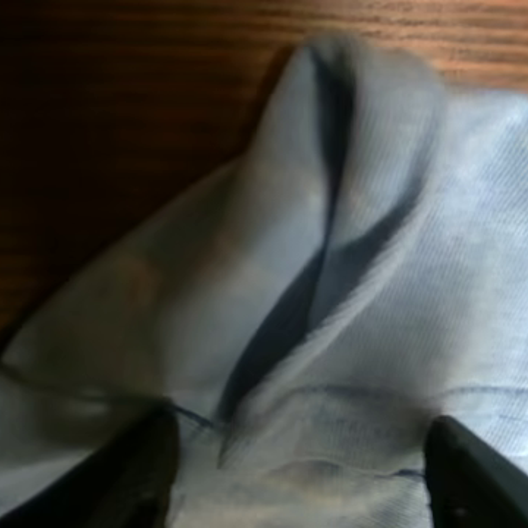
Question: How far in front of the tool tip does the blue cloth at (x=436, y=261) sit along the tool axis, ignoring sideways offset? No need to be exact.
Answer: 1 centimetre.

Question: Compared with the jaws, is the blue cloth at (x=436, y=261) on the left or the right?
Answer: Right.

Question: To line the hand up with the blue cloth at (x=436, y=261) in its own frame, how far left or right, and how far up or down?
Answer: It's 0.026 m to the right and 0.033 m up in the gripper's frame.

